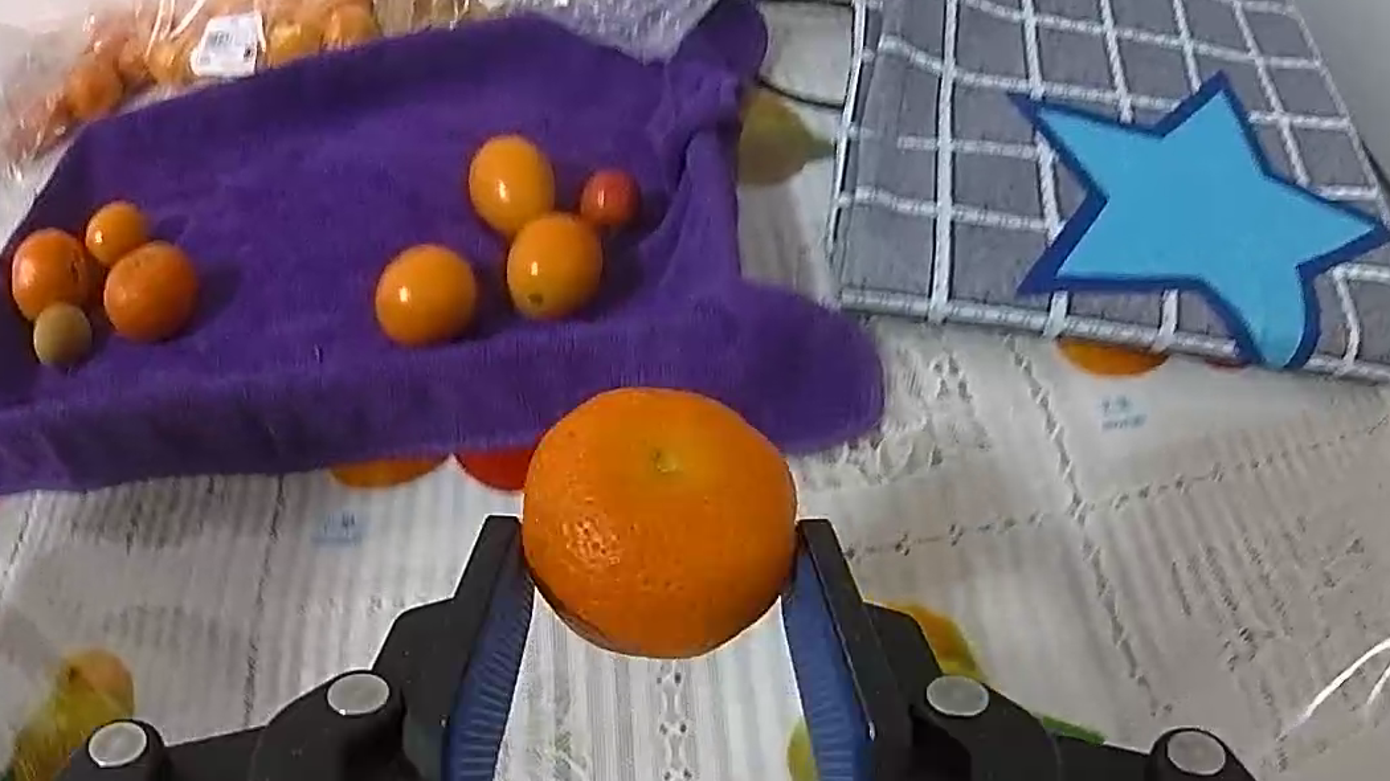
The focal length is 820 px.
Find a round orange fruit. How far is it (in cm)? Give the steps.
Pixel: (511, 176)
Opposite edges: (472, 208), (545, 157)
Apparent span = √((545 − 472)² + (208 − 157)²) = 89 px
True span ≈ 3.2 cm
Depth = focal length × true span ÷ apparent span = 820 × 3.2 ÷ 89 = 29.5 cm
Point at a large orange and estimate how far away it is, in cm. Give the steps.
Pixel: (658, 511)
Opposite edges: (522, 515), (794, 530)
Apparent span = √((794 − 522)² + (530 − 515)²) = 272 px
True span ≈ 3.7 cm
Depth = focal length × true span ÷ apparent span = 820 × 3.7 ÷ 272 = 11.2 cm
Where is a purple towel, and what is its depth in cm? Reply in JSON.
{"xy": [291, 183], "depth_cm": 34.5}
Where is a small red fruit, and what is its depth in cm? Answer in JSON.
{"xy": [608, 195], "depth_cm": 28.4}
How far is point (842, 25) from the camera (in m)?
0.39
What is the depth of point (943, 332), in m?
0.25
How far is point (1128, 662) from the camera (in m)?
0.18
